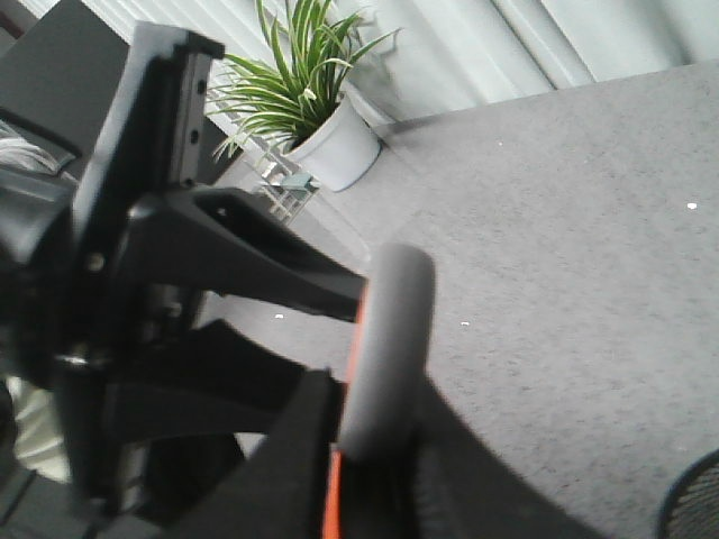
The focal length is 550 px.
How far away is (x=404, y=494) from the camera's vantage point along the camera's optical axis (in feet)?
0.268

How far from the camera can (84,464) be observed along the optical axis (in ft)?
0.606

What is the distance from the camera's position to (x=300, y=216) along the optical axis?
48.12 inches

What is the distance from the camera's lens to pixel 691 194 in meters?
0.469

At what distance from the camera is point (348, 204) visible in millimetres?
1053

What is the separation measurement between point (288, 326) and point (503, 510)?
0.820 m

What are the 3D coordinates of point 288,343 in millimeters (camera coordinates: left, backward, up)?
(114, -828, -128)

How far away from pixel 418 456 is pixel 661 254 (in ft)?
1.429

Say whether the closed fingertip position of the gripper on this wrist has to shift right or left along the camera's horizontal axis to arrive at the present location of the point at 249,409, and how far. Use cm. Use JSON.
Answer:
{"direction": "left", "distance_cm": 3.7}

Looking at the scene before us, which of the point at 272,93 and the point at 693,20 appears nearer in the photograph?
the point at 693,20

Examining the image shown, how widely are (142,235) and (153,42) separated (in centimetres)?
5.6

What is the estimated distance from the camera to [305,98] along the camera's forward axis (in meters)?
1.021

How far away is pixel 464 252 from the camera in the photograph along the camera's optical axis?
65.2 cm

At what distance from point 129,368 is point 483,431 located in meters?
0.342

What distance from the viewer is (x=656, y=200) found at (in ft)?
1.616

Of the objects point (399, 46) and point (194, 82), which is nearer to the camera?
point (194, 82)

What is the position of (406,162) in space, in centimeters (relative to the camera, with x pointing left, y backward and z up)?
(-7.6, -99.3, 17.3)

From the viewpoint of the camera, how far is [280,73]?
101.9cm

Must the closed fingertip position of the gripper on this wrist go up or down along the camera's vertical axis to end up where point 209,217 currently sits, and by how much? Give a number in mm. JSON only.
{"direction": "up", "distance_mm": 44}

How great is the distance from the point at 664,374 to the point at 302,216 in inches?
36.03

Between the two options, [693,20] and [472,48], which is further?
[472,48]

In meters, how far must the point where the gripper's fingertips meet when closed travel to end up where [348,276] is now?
0.070

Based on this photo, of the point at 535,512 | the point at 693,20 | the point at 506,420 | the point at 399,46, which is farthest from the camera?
the point at 399,46

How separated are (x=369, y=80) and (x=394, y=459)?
109.1cm

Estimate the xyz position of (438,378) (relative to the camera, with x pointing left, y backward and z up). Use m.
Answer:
(-0.072, -0.530, -0.117)

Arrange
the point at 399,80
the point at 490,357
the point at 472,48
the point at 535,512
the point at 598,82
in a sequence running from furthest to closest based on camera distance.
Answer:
the point at 399,80, the point at 472,48, the point at 598,82, the point at 490,357, the point at 535,512

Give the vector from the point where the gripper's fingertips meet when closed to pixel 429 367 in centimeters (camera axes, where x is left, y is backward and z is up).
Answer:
(-6.5, -43.5, -7.8)
